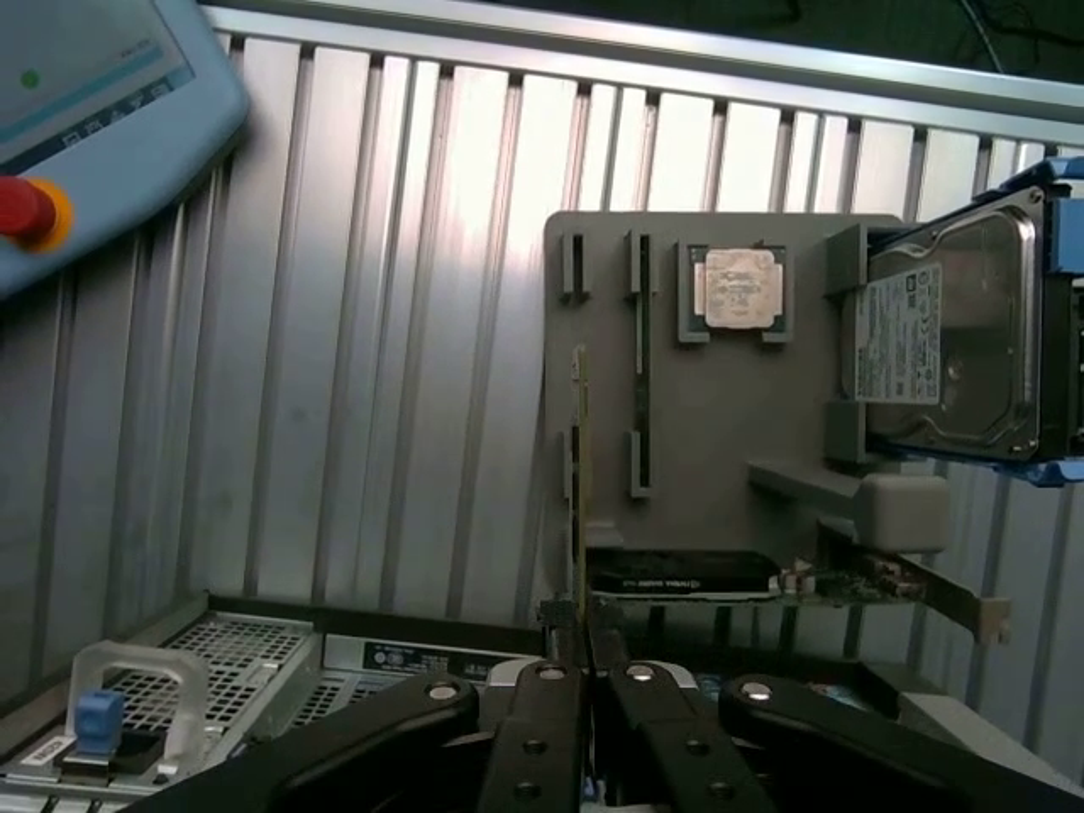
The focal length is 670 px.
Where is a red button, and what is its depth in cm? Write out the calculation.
Location: (27, 212)
Opposite edges: (28, 182), (28, 239)
Apparent span = 239 − 182 = 57 px
Real span ≈ 2.7 cm
Depth = focal length × real span / apparent span = 670 × 2.7 / 57 = 31.7 cm
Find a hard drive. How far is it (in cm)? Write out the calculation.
Location: (961, 337)
Opposite edges: (961, 212), (961, 458)
Apparent span = 458 − 212 = 246 px
Real span ≈ 10.3 cm
Depth = focal length × real span / apparent span = 670 × 10.3 / 246 = 28.1 cm
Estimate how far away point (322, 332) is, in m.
0.380
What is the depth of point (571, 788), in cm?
7.5
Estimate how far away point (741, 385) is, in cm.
37.9
